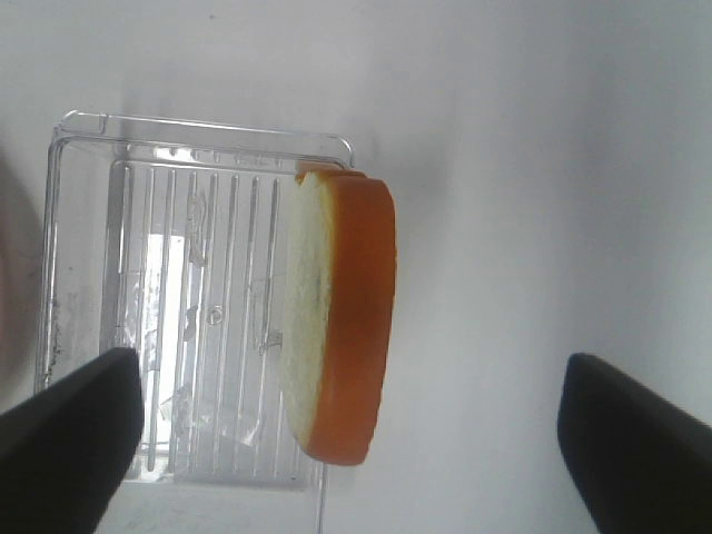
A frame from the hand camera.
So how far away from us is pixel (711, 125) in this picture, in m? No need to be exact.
~0.30 metres

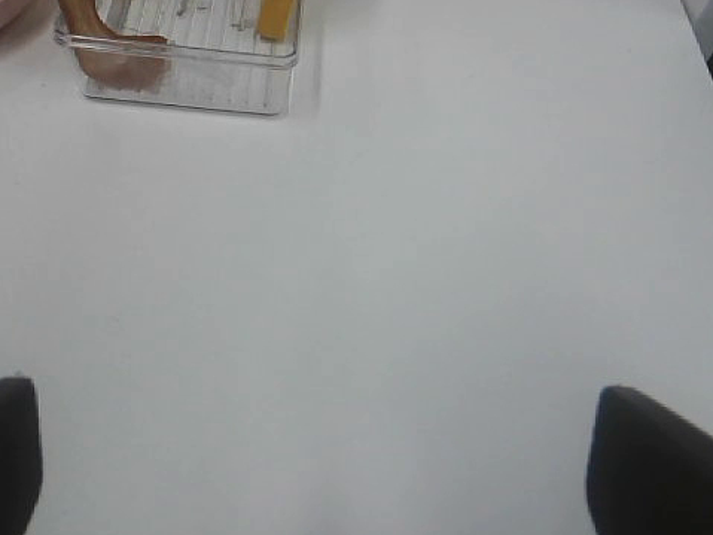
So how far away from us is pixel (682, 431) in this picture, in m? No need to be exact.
~0.10 metres

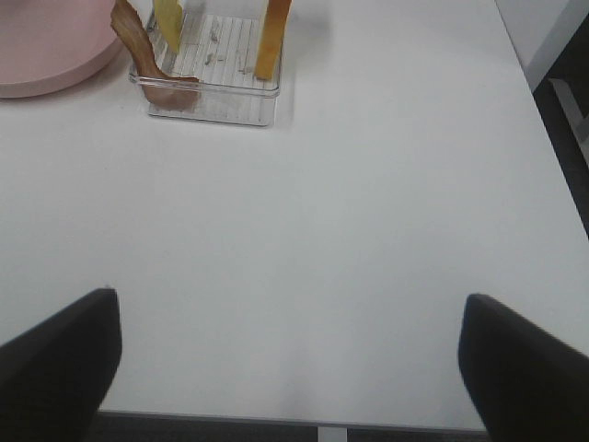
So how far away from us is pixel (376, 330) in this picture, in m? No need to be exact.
~0.34 metres

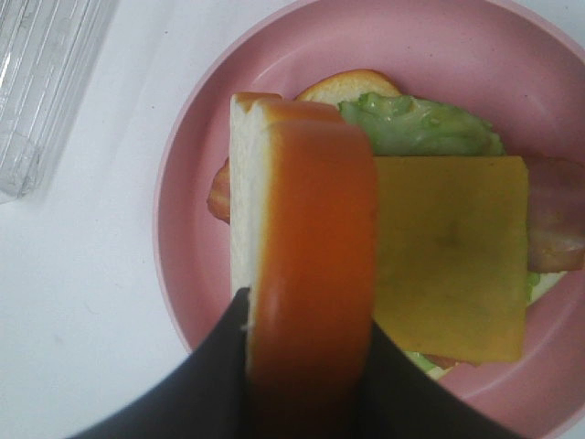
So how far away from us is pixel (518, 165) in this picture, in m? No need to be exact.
~0.16 metres

